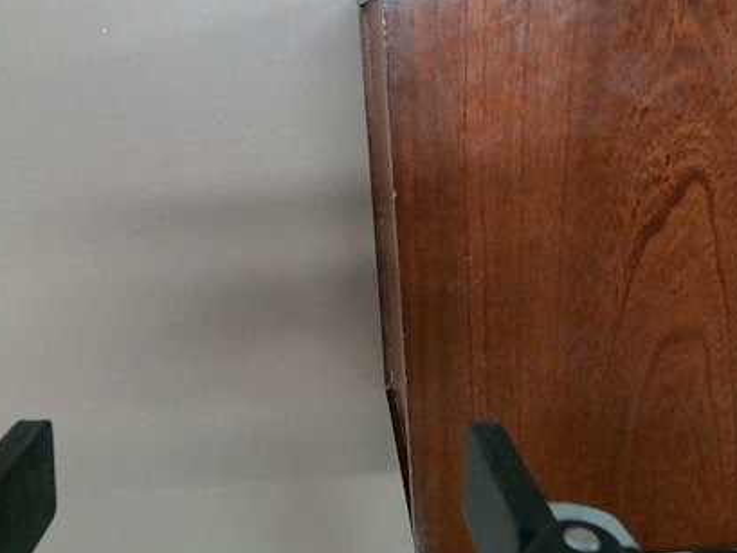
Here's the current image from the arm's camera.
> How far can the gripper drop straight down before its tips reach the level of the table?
The tips are 16.2 in up.
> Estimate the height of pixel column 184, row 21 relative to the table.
Its height is 0.0 in.
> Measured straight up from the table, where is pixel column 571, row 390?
It's 8.2 in up.
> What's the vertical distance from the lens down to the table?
It's 22.0 in up.
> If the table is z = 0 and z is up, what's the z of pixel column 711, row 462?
It's 8.2 in up.
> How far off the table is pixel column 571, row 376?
Its height is 8.2 in.
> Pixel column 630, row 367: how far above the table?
It's 8.2 in up.
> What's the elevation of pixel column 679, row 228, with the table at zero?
It's 8.2 in up.
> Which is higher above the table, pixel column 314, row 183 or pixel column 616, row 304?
It's pixel column 616, row 304.
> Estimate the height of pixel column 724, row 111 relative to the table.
It's 8.2 in up.
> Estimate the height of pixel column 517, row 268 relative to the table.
It's 8.2 in up.
